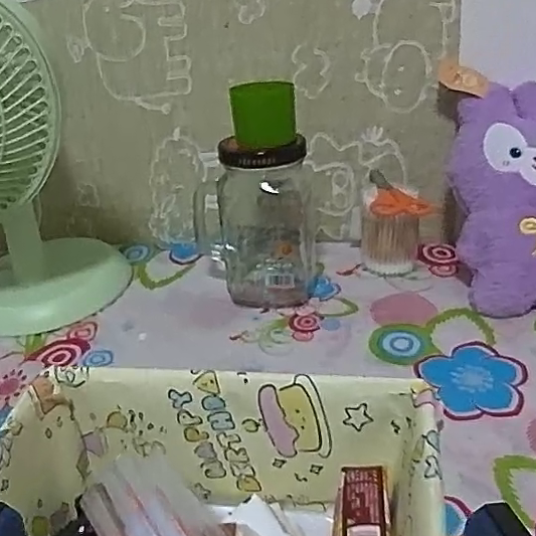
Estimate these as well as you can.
**Would nudging the purple plush rabbit rightward in the camera's view give it more room from the green cap @ [260, 106]?
(1) no (2) yes**
2

**Viewing this image upside down (turned, not mirrored), which side of the purple plush rabbit is the green cap @ [260, 106] on, left or right?
(1) left (2) right**
2

**In a smallest-to-largest lineup, would putting the purple plush rabbit after the green cap @ [260, 106] be a mistake?
(1) no (2) yes**
1

**Which of the purple plush rabbit or the green cap @ [260, 106] would a compact lightbox less easily hold for photographing?
(1) the green cap (2) the purple plush rabbit**
2

